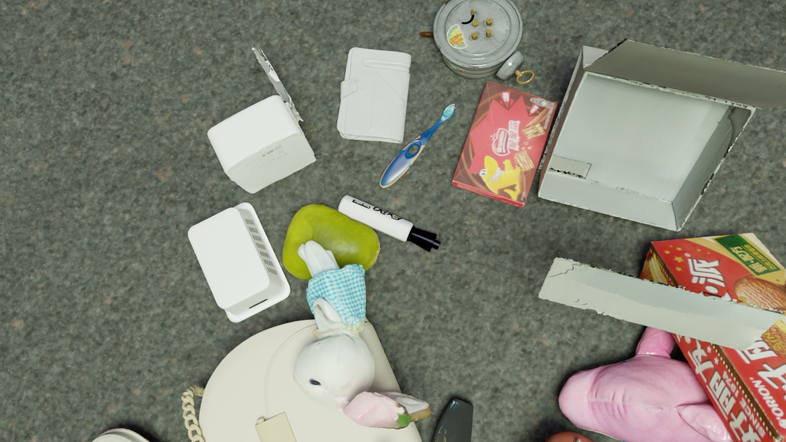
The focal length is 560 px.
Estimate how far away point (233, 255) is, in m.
0.63
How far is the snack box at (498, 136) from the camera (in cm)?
67.0
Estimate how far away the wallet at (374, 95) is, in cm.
68.8
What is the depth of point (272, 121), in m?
0.60
